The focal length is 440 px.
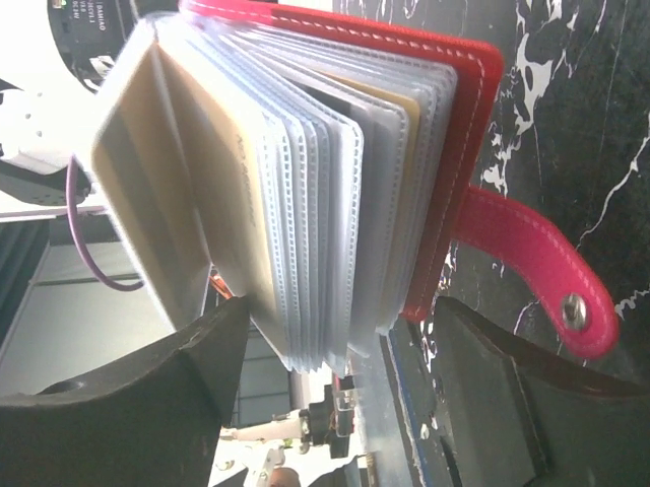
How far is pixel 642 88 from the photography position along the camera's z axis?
4.49 inches

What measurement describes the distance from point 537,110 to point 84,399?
0.17m

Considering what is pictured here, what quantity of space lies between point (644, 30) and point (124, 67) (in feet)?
0.43

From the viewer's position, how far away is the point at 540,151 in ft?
0.54

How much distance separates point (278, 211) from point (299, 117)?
23 millimetres

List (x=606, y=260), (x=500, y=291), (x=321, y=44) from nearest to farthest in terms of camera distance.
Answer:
(x=321, y=44) < (x=606, y=260) < (x=500, y=291)

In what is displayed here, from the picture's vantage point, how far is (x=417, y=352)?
38.5cm

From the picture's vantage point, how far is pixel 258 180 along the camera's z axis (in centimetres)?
9.8

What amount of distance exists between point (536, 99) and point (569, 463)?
0.469 ft

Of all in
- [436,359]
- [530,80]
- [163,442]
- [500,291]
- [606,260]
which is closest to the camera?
[163,442]

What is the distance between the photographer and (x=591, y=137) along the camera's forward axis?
0.14 metres

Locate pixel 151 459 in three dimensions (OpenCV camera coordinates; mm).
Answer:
(-33, 41, 84)

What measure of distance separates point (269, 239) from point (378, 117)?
39 mm

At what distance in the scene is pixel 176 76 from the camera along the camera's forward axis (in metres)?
0.11

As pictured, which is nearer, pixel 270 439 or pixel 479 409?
pixel 479 409

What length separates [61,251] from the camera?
3483mm

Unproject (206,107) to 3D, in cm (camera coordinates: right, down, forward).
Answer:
(-2.7, -3.2, 10.4)

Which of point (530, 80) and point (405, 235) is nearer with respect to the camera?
point (405, 235)

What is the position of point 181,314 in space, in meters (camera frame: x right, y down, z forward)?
(-0.045, 0.022, 0.140)

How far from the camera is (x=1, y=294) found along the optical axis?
125.29 inches

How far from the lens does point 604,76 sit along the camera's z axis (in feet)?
0.42

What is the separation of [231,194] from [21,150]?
36.9cm

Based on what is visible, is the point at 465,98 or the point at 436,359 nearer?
the point at 465,98
